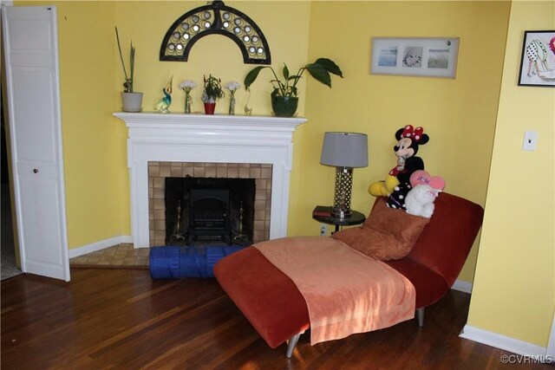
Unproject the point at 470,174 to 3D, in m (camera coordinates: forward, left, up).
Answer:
(3.43, -1.41, 0.08)

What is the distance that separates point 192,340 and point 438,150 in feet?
7.29

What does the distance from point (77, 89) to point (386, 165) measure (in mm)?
2539

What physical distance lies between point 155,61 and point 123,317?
214cm

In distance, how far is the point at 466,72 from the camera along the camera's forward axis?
132 inches

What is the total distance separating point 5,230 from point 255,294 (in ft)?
10.2

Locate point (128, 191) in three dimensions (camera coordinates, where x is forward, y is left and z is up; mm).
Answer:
(4180, 1325, -54)

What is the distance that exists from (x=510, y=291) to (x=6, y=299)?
3.18 metres

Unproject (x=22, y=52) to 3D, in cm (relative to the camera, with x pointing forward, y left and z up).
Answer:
(313, 170, 88)

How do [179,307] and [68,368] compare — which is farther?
[179,307]

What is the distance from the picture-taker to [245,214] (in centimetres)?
452

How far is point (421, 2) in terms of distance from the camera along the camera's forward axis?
11.5ft

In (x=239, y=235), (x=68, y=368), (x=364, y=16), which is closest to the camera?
(x=68, y=368)

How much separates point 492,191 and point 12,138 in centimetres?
316

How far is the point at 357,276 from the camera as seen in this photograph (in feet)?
8.83

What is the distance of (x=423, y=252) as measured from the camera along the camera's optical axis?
3.03m

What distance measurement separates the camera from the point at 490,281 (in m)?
2.73

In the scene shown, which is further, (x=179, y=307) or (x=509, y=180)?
(x=179, y=307)

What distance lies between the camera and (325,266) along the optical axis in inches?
110

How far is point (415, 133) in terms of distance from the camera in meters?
3.45

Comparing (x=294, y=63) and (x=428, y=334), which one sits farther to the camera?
(x=294, y=63)

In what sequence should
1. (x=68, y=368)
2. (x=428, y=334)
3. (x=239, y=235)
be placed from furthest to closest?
(x=239, y=235)
(x=428, y=334)
(x=68, y=368)

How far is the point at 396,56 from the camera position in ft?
11.9
